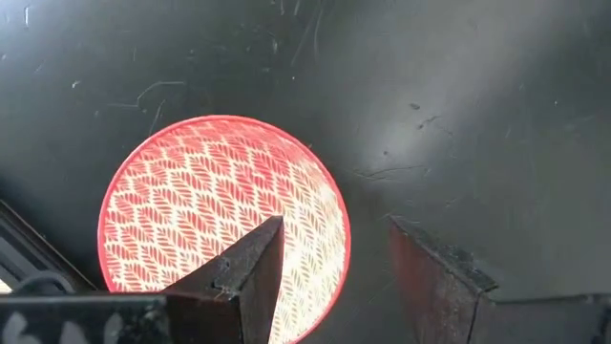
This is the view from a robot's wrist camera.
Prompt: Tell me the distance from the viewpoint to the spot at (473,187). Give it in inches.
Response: ~8 in

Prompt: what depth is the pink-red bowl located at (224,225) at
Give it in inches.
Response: ~7 in

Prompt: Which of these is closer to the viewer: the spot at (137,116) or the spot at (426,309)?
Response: the spot at (426,309)

